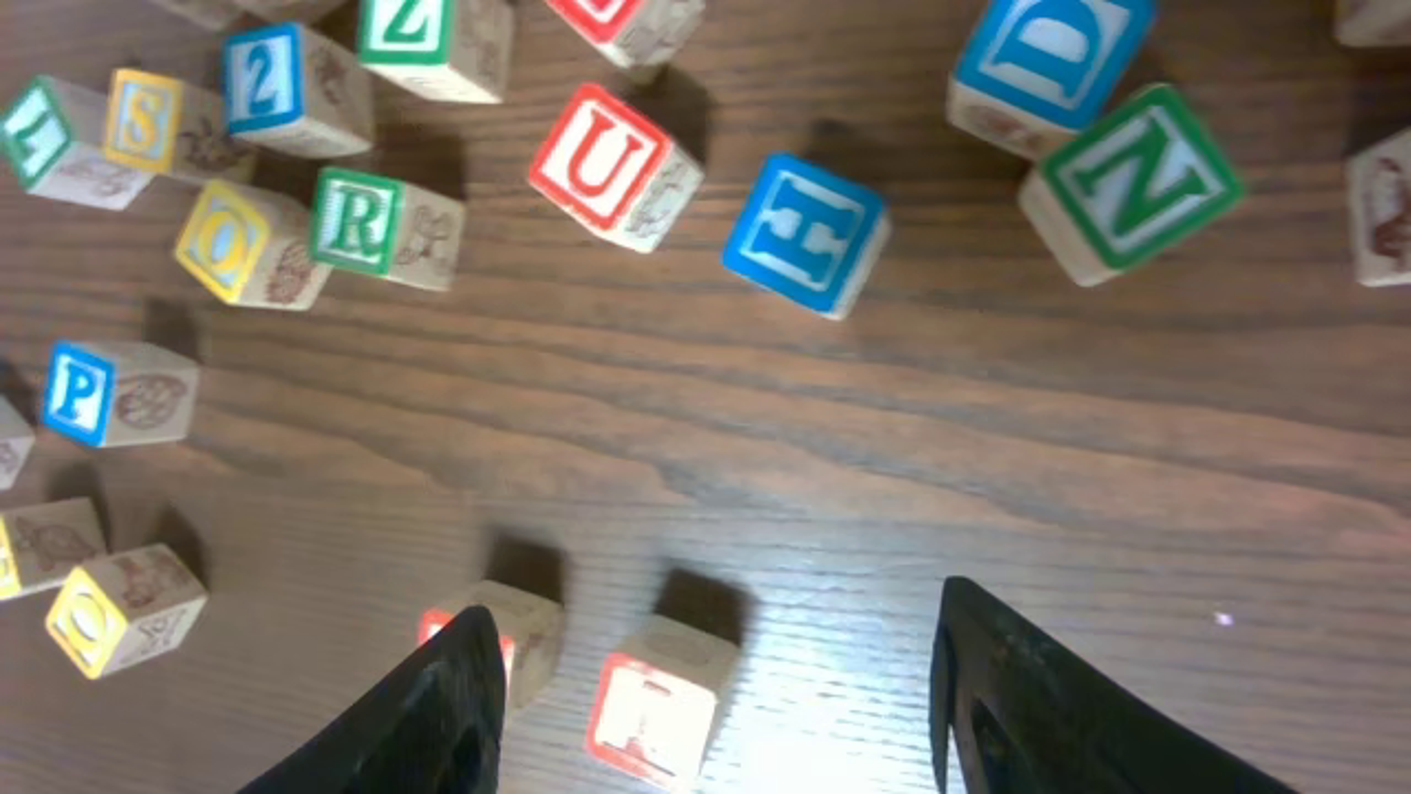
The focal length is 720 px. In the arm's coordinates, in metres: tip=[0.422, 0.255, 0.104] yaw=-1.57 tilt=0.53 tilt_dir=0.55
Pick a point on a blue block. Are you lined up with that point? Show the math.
Blue block: at (80, 371)
Where the gripper would land: (815, 524)
Error right in the picture ≈ -0.243 m
Error up in the picture ≈ 0.042 m
Picture right, in the arm's axes = (cos(yaw), sin(yaw)) = (cos(-1.57), sin(-1.57)) = (0.001, -1.000)
Picture up, in the arm's axes = (-sin(yaw), cos(yaw)) = (1.000, 0.001)
Move = error right · picture right + error up · picture up = -0.243 · (0.001, -1.000) + 0.042 · (1.000, 0.001) = (0.042, 0.243) m
Goal = tip + move = (0.422, 0.255) + (0.042, 0.243) = (0.464, 0.498) m
Distance to move = √(0.042² + 0.243²) = 0.247 m
Lined up (within 0.02 m)? 0.247 ≥ 0.02, so no
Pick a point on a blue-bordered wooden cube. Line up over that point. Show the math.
Blue-bordered wooden cube: at (296, 78)
Where the gripper would land: (815, 524)
Error right in the picture ≈ -0.147 m
Error up in the picture ≈ 0.128 m
Picture right, in the arm's axes = (cos(yaw), sin(yaw)) = (cos(-1.57), sin(-1.57)) = (0.001, -1.000)
Picture up, in the arm's axes = (-sin(yaw), cos(yaw)) = (1.000, 0.001)
Move = error right · picture right + error up · picture up = -0.147 · (0.001, -1.000) + 0.128 · (1.000, 0.001) = (0.128, 0.147) m
Goal = tip + move = (0.422, 0.255) + (0.128, 0.147) = (0.550, 0.402) m
Distance to move = √(0.128² + 0.147²) = 0.195 m
Lined up before moving (within 0.02 m)? 0.195 ≥ 0.02, so no
